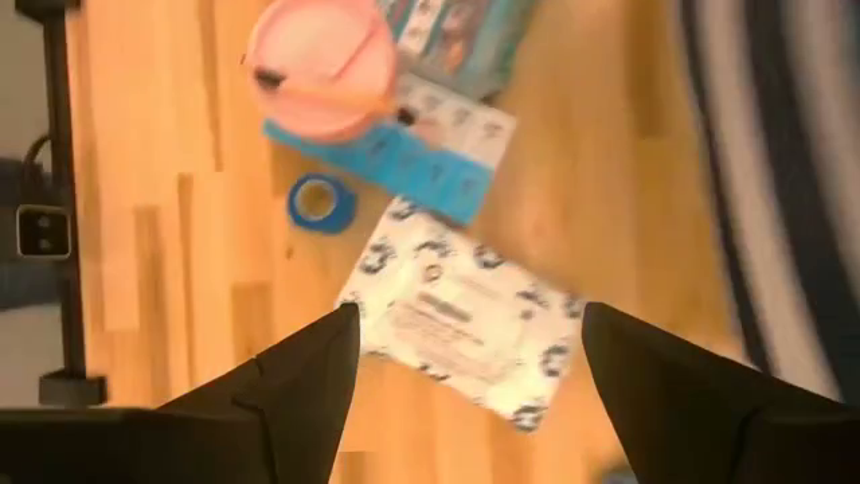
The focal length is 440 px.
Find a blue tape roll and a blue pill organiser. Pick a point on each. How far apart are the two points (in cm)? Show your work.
Blue tape roll: at (320, 199), depth ~ 34.0 cm
Blue pill organiser: at (432, 175), depth ~ 34.3 cm
Gap across the image ~ 8.9 cm
Depth gap = 34.3 - 34.0 = 0.3 cm
Straight-line distance = sqrt(gap across the image**2 + depth gap**2) = sqrt(8.9**2 + 0.3**2) = 8.9 cm
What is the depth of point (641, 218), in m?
0.36
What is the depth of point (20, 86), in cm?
39.8
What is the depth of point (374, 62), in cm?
25.8
